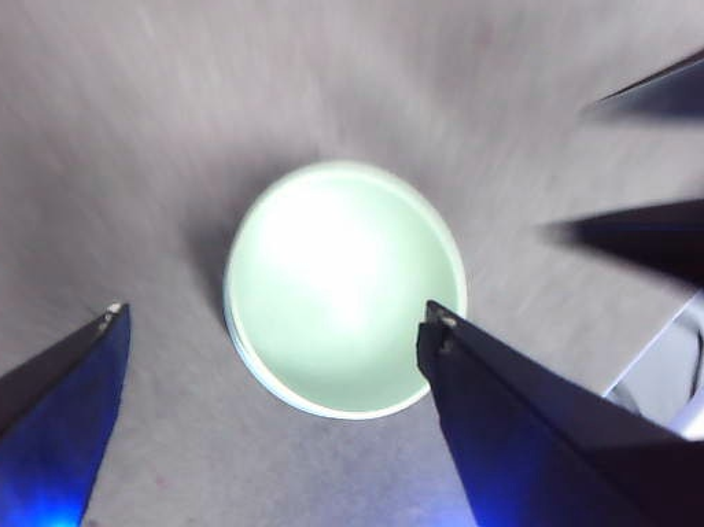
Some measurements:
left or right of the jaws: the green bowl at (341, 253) right
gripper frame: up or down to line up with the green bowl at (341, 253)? down
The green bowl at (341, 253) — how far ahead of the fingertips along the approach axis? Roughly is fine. 28 centimeters
